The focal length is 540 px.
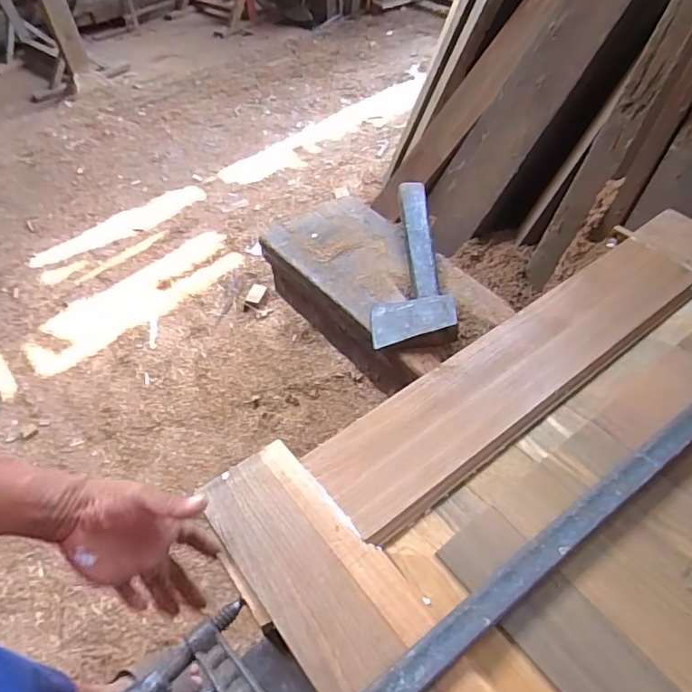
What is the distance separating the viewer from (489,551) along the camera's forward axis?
492 millimetres

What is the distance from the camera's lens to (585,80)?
1273 mm

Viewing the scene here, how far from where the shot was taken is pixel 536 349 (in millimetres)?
650

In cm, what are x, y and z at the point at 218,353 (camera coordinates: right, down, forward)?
(-40.1, 2.5, 170.4)

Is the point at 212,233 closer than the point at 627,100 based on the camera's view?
No

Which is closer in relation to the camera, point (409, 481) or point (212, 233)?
point (409, 481)

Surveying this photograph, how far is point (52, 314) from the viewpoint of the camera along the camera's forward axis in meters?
1.838

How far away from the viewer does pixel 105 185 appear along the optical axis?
7.577 ft

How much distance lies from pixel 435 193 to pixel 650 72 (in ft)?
2.303

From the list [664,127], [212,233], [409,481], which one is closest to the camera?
[409,481]

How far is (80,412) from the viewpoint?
1.562m

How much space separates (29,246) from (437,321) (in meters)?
1.951

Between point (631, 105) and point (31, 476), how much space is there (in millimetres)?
1305

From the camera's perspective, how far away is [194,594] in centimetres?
55.4

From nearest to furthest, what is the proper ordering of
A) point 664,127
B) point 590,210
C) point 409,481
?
point 409,481 → point 664,127 → point 590,210

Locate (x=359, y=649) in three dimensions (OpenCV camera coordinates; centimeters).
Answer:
(1.1, 25.0, 44.1)

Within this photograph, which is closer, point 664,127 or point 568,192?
point 664,127

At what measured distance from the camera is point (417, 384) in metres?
0.621

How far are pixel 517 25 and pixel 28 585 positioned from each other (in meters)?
1.852

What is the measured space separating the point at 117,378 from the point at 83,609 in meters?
0.664

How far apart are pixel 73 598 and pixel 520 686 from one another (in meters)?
1.142

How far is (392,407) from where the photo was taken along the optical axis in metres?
0.602

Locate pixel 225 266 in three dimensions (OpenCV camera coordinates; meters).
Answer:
(-0.436, -0.285, 1.956)
